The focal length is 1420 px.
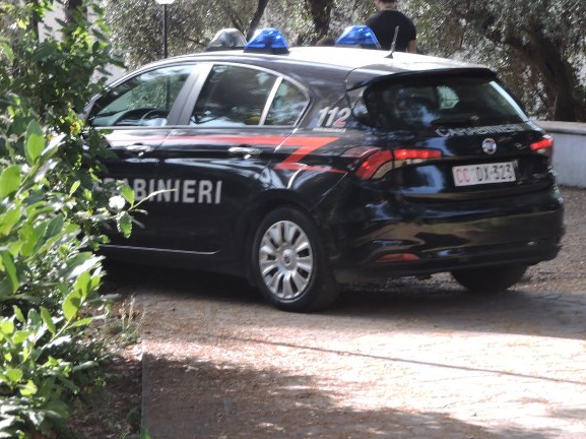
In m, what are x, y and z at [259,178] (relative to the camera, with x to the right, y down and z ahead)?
(-0.22, -0.26, 9.10)

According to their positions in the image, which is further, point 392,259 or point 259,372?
point 392,259

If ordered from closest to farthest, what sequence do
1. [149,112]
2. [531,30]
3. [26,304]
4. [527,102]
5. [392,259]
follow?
[26,304] → [392,259] → [149,112] → [531,30] → [527,102]

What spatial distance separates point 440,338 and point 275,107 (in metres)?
2.09

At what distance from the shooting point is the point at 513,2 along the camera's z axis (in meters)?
18.1

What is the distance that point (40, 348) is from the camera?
324 cm

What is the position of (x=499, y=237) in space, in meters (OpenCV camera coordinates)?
(1.29, 0.11, 8.90)

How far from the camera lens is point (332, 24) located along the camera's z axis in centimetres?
2442

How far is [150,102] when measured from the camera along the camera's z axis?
33.3 feet

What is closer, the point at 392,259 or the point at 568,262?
the point at 392,259

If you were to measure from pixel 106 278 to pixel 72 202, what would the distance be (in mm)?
7028

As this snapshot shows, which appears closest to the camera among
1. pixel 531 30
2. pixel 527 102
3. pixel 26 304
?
pixel 26 304

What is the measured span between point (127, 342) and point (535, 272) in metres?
5.18

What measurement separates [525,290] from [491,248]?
1237 millimetres

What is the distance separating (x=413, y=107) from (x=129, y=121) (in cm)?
242

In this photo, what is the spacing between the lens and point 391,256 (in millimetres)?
8591

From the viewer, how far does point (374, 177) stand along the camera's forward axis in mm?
8528

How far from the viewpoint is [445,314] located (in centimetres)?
902

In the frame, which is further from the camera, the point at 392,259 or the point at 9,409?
the point at 392,259

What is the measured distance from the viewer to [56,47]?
6121 millimetres

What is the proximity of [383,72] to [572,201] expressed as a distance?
7.01m

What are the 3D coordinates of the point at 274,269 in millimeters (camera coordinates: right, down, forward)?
(-117, 322, 9083)

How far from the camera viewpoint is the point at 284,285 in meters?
9.04
